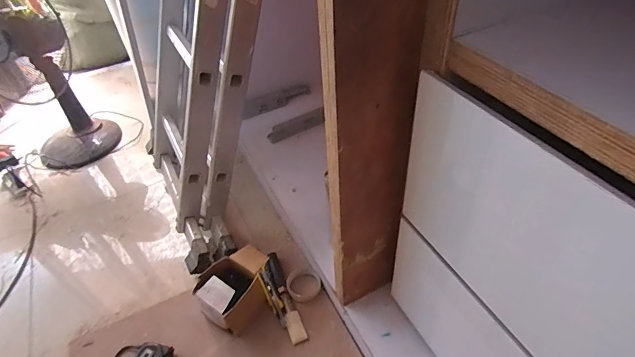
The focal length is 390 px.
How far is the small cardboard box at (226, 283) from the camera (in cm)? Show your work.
Edge pixels: (265, 254), (208, 319)
Physical size ≈ 20.9 cm
Size in pixels = √((265 − 208)² + (319 − 254)²) = 86 px
Distance = focal length × physical size ÷ size in pixels = 390 × 20.9 ÷ 86 = 94.8 cm
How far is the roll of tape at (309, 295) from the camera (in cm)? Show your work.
Edge pixels: (286, 285), (322, 285)
Physical size ≈ 9.1 cm
Size in pixels = 322 − 286 = 36 px
Distance = focal length × physical size ÷ size in pixels = 390 × 9.1 ÷ 36 = 98.6 cm
